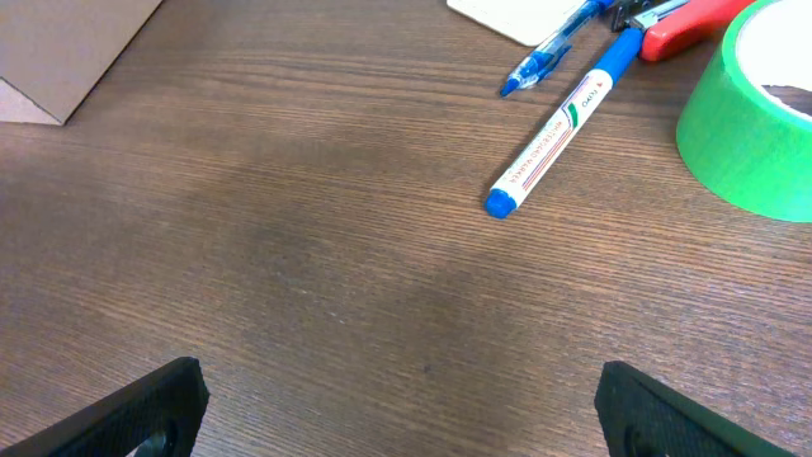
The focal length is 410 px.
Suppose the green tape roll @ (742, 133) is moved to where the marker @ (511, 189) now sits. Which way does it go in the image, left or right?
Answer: left
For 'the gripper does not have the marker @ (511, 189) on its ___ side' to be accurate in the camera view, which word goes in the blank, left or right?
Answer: left
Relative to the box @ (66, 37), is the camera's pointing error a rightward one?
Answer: yes
